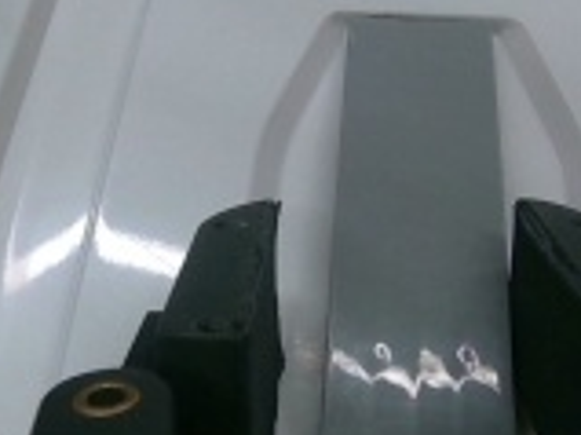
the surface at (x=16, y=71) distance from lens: 148 millimeters
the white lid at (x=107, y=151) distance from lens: 138 millimeters
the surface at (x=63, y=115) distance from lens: 143 millimeters
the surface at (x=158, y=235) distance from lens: 129 millimeters
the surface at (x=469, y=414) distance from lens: 90 millimeters
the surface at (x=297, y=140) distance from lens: 134 millimeters
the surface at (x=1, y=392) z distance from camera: 119 millimeters
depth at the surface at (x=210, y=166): 135 millimeters
